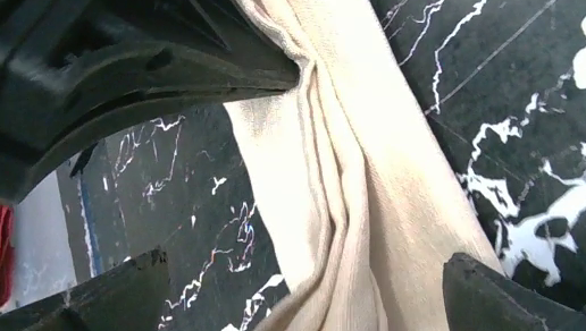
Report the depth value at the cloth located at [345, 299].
The depth is 152 mm.
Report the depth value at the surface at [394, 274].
The depth is 163 mm.
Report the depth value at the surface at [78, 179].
The depth is 460 mm.
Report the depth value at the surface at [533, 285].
The depth is 137 mm.
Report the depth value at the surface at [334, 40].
The depth is 192 mm.
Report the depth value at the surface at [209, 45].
The depth is 176 mm.
